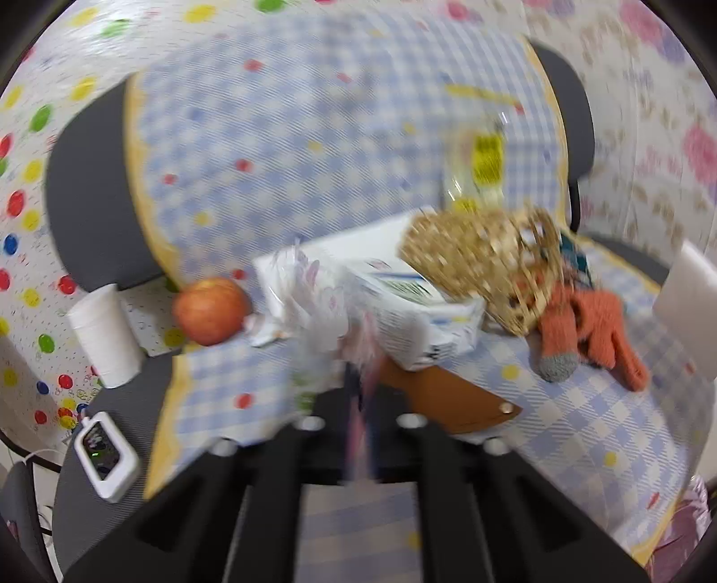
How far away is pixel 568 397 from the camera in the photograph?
137mm

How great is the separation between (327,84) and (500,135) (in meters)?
0.218

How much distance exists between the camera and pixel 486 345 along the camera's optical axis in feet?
0.635

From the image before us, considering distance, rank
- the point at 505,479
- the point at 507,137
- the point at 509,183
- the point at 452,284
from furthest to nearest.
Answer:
1. the point at 509,183
2. the point at 507,137
3. the point at 452,284
4. the point at 505,479

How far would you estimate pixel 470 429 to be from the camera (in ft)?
0.438

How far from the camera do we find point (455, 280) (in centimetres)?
19.2

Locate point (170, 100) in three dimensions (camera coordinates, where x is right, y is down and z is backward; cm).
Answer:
(-19.9, -21.5, -18.2)

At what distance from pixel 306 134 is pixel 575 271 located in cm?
28.3

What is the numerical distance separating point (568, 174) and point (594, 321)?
0.325 meters

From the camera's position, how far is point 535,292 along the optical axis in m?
0.191

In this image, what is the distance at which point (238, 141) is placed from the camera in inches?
8.51

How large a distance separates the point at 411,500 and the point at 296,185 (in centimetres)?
27.1

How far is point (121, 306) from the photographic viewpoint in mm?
232

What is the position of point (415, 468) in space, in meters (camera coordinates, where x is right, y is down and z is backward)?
(0.016, 0.045, -0.064)

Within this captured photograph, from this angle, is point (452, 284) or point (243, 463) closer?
point (243, 463)

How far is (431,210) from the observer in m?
0.313

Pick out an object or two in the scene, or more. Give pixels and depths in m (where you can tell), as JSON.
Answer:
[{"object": "apple", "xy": [210, 309], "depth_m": 0.243}, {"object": "woven basket", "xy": [488, 260], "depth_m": 0.163}, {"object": "thin pink packet", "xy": [360, 417]}, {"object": "orange glove", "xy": [591, 332], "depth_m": 0.145}, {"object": "milk carton", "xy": [416, 323], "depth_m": 0.158}, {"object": "crinkly clear bag", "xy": [309, 309]}]

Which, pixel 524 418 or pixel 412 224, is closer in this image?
pixel 524 418
